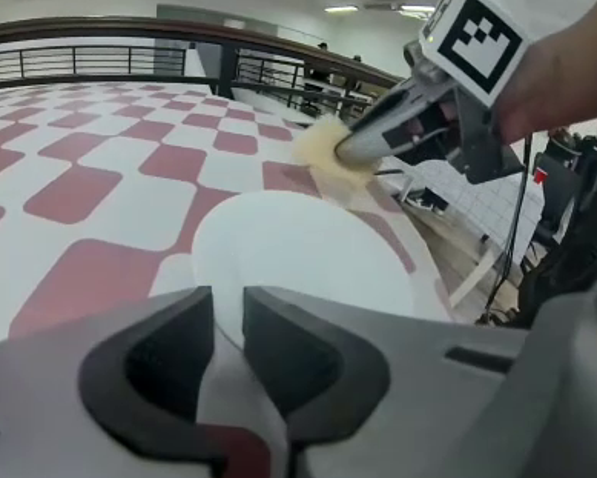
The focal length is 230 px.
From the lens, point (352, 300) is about 17.2 cm away.
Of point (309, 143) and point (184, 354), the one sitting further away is point (309, 143).
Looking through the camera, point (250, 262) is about 15.8 cm away.
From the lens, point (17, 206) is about 9.8 cm away.
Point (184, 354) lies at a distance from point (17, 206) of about 18.3 cm.
